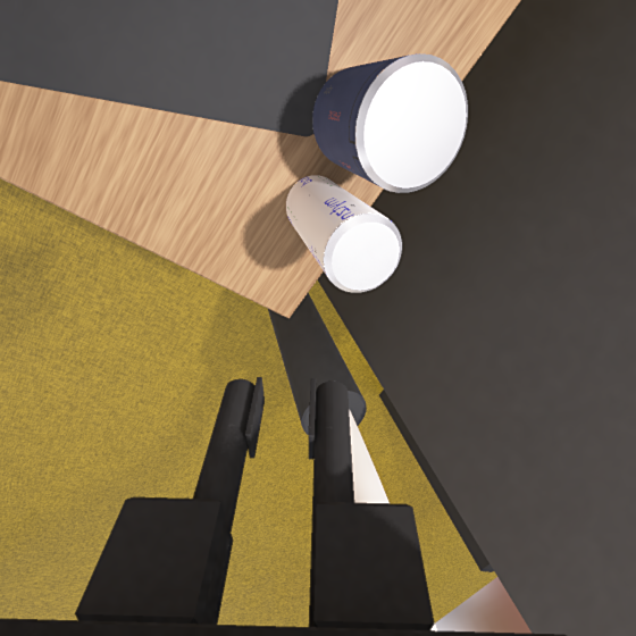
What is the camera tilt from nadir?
35 degrees

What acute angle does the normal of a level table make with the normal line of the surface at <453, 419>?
90 degrees

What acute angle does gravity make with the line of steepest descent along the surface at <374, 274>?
90 degrees

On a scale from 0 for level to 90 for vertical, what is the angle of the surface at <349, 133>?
90 degrees

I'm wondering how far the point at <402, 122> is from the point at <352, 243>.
7.5 cm

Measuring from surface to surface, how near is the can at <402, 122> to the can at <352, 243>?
1.4 cm

